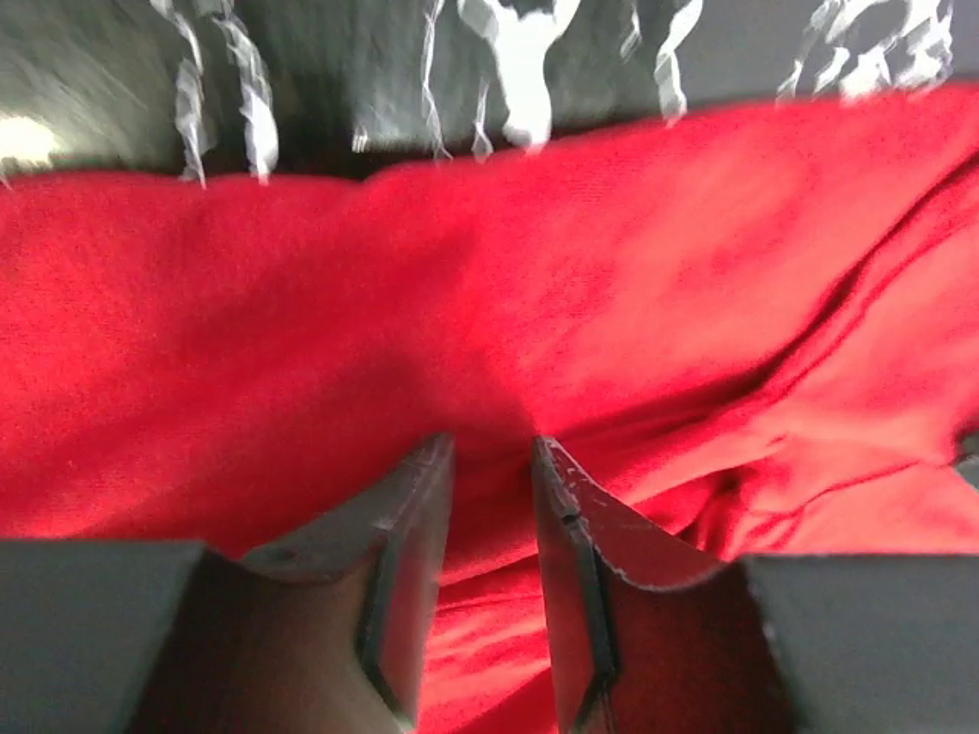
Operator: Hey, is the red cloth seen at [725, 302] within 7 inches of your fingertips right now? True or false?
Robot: True.
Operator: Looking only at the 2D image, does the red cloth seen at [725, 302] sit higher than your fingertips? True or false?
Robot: True.
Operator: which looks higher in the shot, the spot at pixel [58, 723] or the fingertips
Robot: The fingertips.
